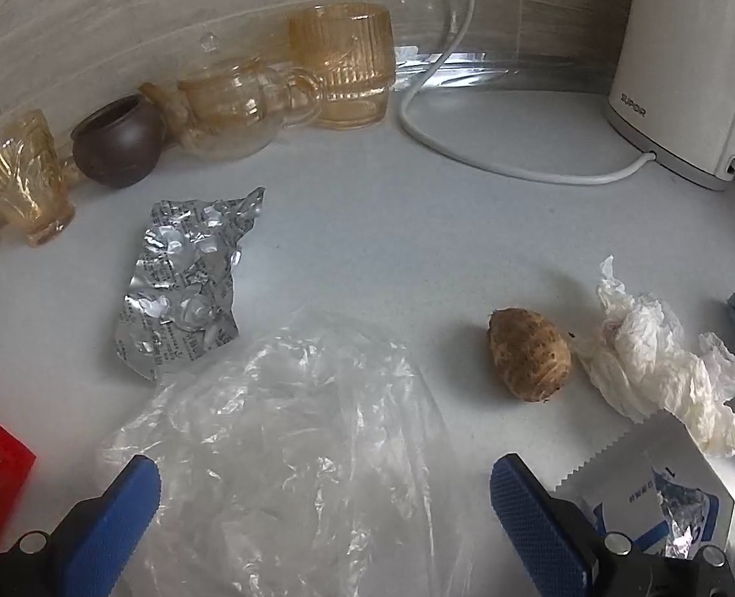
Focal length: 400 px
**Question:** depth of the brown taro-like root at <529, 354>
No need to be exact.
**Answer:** 13 cm

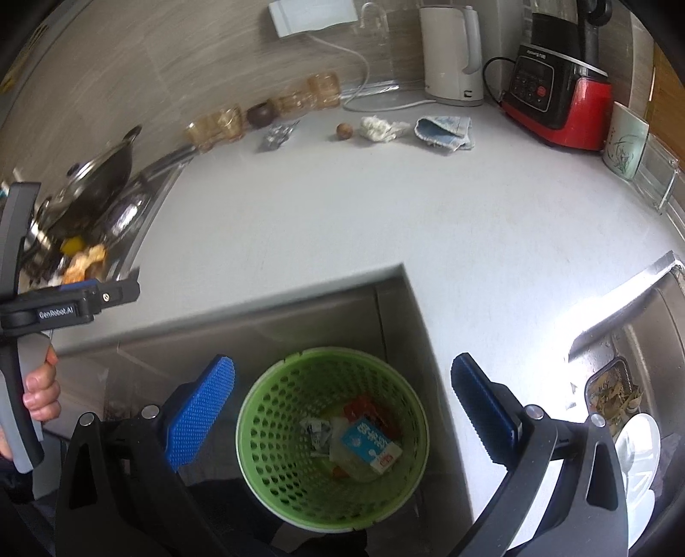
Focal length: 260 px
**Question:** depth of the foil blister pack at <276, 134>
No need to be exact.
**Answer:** 48 cm

